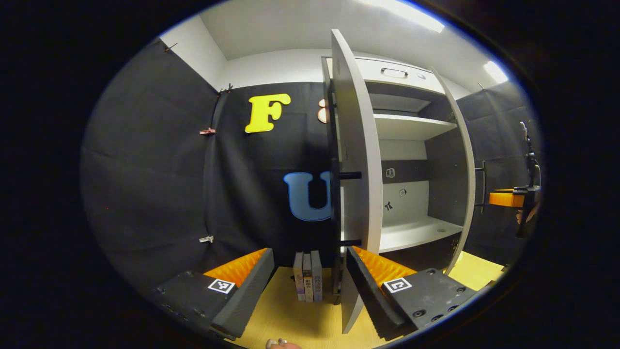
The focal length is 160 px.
The depth of the cabinet at column 411, row 127 is 47.0 centimeters.
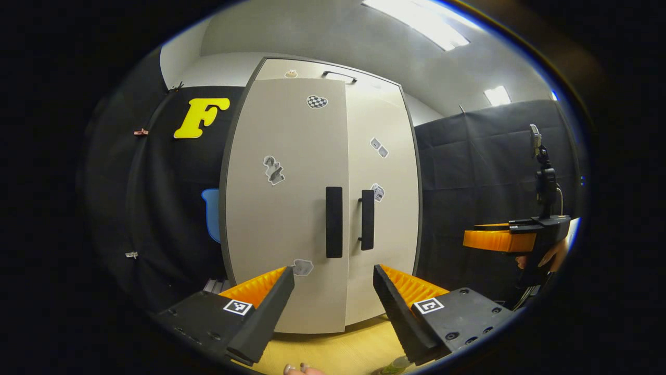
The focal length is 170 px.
The depth of the tall pale cabinet at column 317, row 198 is 25.2 centimeters.
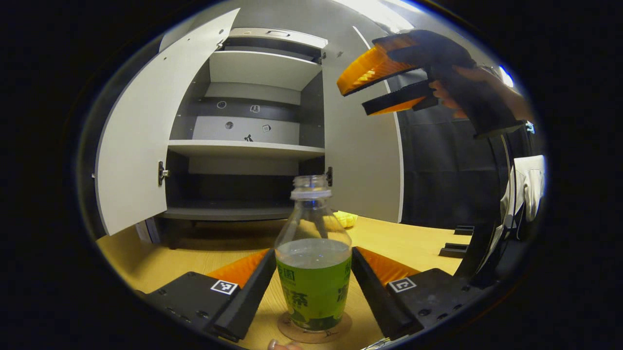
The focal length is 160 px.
The depth of the bottle at column 314, row 272 is 8.9 centimeters.
